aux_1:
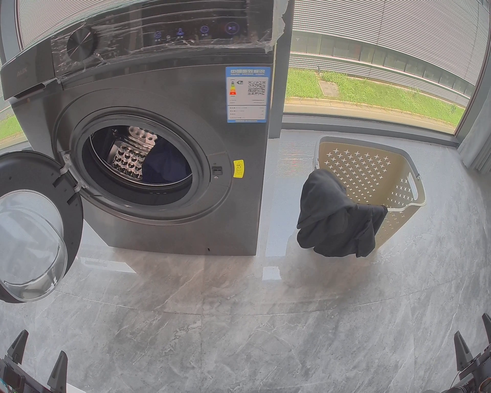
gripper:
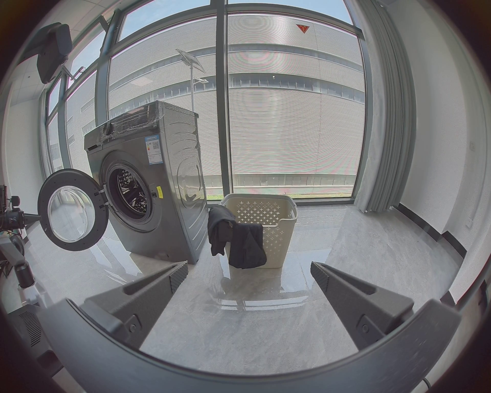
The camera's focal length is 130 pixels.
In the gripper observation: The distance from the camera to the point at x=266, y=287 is 58.6 centimetres.
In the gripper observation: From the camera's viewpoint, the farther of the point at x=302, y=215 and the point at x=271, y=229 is the point at x=302, y=215.
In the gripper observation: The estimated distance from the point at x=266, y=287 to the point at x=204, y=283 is 32.0 centimetres.
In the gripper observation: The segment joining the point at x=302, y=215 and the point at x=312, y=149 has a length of 64.9 centimetres.
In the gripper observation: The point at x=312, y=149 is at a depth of 118.0 centimetres.
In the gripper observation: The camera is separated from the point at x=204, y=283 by 60.3 centimetres.
